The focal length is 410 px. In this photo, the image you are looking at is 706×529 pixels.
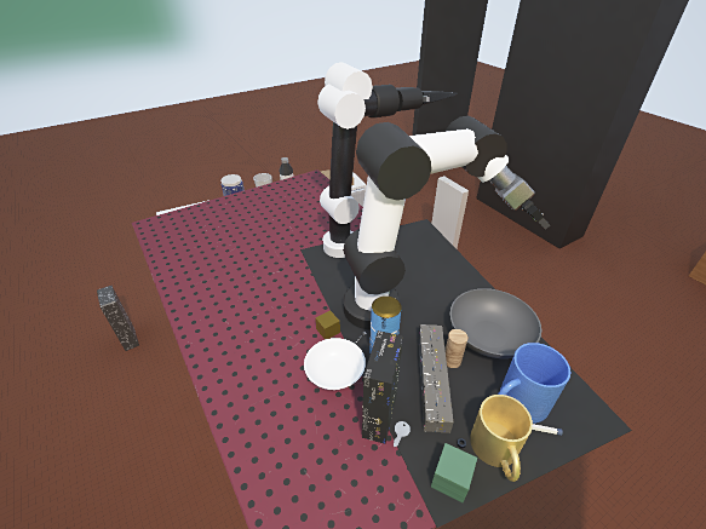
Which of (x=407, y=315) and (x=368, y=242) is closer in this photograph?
(x=368, y=242)

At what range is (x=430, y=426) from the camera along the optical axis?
2.192ft

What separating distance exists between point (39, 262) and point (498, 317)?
2616 millimetres

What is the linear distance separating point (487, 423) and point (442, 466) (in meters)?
0.140

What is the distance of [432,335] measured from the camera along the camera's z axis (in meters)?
0.789

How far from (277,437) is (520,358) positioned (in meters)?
0.433

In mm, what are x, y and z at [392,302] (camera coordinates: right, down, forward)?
(71, 67, 723)

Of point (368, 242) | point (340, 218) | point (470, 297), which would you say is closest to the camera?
point (368, 242)

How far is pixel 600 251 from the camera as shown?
8.008 ft

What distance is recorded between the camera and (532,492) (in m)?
1.417

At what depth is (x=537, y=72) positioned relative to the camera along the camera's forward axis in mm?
2178

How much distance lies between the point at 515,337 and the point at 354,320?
32.9 cm

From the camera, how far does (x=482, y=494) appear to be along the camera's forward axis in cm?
60.5

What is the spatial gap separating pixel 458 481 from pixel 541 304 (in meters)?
1.745

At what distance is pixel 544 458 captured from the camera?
0.645 m

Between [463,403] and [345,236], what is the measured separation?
1.567 ft

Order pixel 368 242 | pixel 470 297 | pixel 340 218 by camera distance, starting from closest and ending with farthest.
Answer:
1. pixel 368 242
2. pixel 470 297
3. pixel 340 218

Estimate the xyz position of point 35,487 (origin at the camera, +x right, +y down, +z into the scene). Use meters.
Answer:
(-1.110, 0.780, 1.438)

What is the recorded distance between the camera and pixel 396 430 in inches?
26.70

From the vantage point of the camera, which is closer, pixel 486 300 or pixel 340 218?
pixel 486 300

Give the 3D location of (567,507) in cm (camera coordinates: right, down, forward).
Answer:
(72.6, 82.5, 137.9)

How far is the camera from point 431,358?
0.748 m

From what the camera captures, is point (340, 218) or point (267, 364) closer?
point (267, 364)
